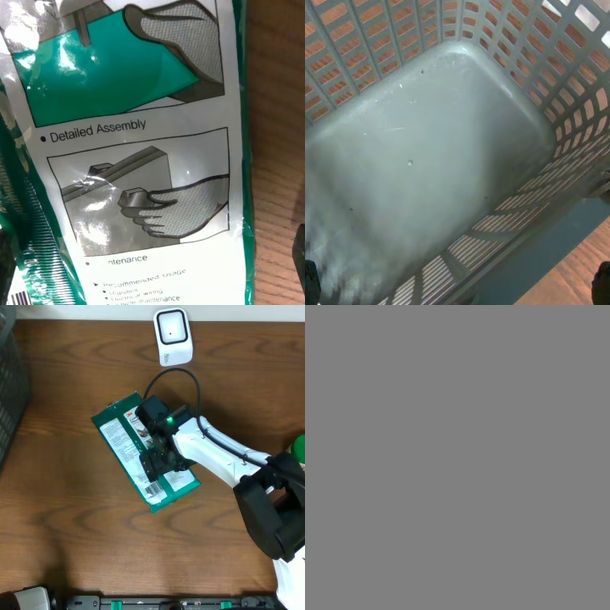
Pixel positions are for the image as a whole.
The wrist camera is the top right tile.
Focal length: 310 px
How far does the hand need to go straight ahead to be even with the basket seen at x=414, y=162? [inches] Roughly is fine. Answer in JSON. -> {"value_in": 12}
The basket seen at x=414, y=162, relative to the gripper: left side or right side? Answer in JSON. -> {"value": "left"}
